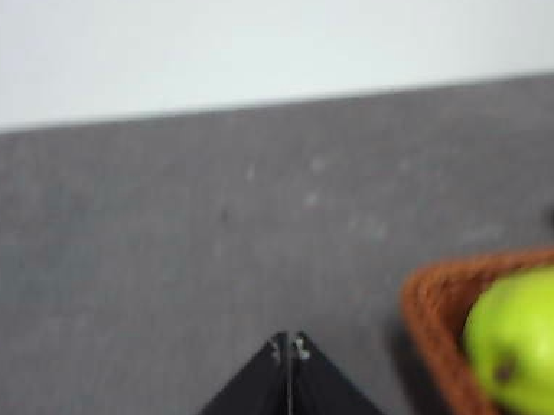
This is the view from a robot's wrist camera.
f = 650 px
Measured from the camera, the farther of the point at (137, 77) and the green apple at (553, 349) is the point at (137, 77).
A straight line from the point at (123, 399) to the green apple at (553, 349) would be 22.5 cm long.
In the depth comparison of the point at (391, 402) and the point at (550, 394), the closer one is the point at (550, 394).
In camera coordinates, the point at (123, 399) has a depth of 36.1 cm.
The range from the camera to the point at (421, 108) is 73.8 cm.
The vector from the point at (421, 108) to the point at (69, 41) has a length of 39.5 cm.
